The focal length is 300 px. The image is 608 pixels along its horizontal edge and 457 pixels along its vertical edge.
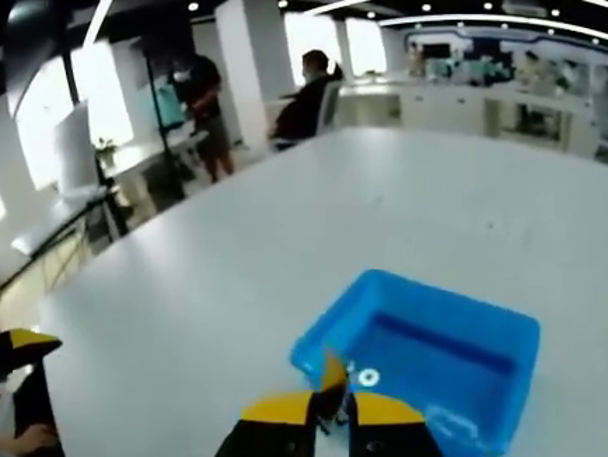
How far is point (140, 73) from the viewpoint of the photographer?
5.002 feet

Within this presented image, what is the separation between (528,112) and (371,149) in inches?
162.30

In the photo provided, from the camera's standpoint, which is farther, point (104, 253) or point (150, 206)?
point (150, 206)

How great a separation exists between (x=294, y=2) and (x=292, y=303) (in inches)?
201.36

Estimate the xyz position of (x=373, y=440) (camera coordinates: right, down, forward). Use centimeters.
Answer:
(1.7, 5.6, 6.2)

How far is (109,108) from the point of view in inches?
129.77

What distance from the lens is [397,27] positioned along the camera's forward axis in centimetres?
477.1

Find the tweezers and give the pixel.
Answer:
(329, 373)

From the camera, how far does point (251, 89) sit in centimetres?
348.6

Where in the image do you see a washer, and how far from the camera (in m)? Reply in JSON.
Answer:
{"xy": [367, 376], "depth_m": 0.227}

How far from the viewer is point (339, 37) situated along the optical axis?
15.669 ft

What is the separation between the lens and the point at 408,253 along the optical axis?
1.216ft

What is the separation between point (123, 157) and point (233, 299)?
2.62 m

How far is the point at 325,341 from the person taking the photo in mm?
237

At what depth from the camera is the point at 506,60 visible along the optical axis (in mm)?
3579

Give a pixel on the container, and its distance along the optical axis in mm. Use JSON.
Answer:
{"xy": [453, 366], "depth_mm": 214}

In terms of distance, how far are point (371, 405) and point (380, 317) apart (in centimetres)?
20.7

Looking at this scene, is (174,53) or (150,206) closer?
(174,53)

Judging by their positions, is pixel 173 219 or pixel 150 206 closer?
pixel 173 219

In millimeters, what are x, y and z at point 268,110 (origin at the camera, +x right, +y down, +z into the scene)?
(-465, -1481, 3507)
